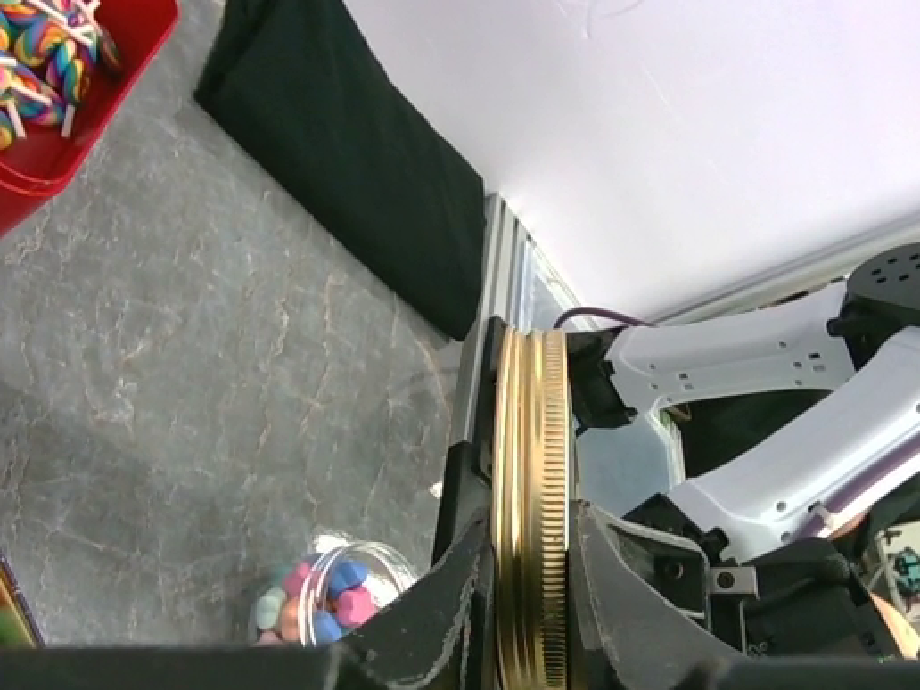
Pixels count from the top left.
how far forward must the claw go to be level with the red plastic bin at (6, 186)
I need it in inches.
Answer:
6.7
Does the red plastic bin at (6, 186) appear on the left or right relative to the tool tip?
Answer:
left
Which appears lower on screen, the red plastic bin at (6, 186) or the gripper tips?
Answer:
the gripper tips
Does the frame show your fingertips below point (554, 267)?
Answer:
yes
